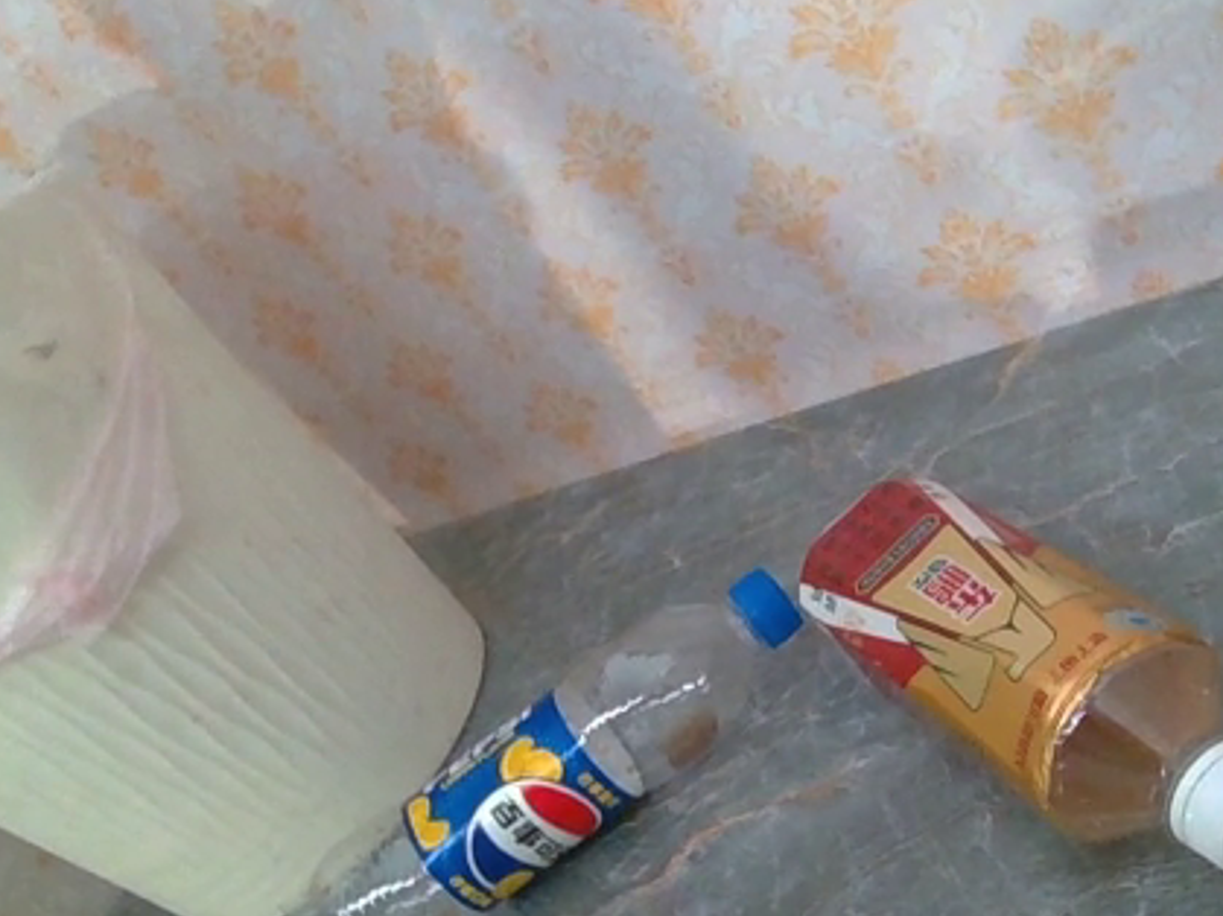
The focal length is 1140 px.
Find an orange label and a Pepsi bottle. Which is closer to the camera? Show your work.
Orange label: at (996, 631), depth: about 32.5 cm
Pepsi bottle: at (646, 704), depth: about 44.3 cm
Compare the depths: 32.5 < 44.3
Closer: orange label
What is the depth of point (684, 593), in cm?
55.7
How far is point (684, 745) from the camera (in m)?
0.454
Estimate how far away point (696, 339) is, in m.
0.629
